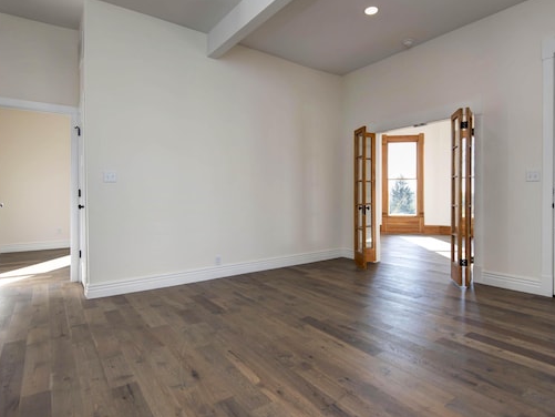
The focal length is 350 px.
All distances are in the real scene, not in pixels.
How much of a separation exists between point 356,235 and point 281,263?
1229mm

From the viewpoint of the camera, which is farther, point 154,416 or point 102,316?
point 102,316

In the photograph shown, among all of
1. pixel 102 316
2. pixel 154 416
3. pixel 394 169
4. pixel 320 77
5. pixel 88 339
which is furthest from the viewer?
pixel 394 169

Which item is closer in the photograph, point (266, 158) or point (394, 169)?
point (266, 158)

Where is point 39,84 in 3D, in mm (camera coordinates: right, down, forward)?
(-2732, -1423, 4230)

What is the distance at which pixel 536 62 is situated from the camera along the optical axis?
11.2 feet

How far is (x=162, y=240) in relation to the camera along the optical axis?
4164mm

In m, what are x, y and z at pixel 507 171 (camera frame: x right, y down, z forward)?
(2.57, -0.41, 3.67)

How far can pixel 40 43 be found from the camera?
4226 millimetres

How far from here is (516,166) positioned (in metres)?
3.60

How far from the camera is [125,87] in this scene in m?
3.94

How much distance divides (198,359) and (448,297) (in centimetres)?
252

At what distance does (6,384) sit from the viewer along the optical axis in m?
2.07

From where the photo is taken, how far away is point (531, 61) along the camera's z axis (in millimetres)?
3464

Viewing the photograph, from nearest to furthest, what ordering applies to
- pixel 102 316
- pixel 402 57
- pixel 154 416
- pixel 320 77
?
pixel 154 416, pixel 102 316, pixel 402 57, pixel 320 77

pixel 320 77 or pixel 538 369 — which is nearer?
pixel 538 369

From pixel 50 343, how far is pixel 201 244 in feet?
6.53

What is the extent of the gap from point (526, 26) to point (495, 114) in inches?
36.0

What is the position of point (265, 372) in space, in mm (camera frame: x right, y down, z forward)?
(-68, 986, 2077)

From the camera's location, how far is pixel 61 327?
2.96 meters

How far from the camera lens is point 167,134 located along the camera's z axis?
4.19 metres

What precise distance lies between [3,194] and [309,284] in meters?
6.17

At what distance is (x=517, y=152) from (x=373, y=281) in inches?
84.8
